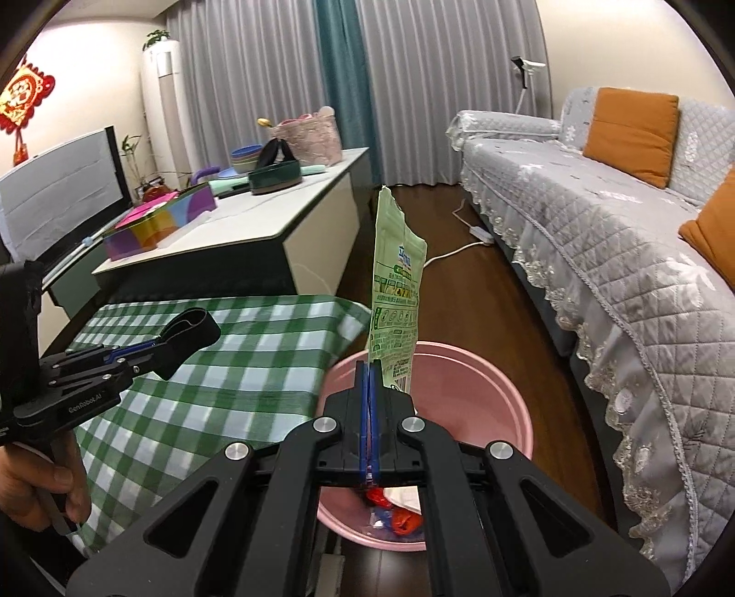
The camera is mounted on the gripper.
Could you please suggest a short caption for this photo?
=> Gripper holding a packet over a tub
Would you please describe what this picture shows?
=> A gripper holds a green printed packet above a pink tub in a living room, with a hand holding another gripper at the left, a checked cloth, a counter and a quilted sofa nearby.
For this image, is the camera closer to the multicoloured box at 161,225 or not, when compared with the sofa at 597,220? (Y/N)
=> N
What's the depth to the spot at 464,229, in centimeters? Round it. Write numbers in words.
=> one hundred thirty centimetres
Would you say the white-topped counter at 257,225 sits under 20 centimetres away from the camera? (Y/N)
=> N
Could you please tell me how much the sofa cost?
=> I can't tell what the sofa cost from this photo.
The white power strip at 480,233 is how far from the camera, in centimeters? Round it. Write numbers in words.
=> one hundred sixteen centimetres
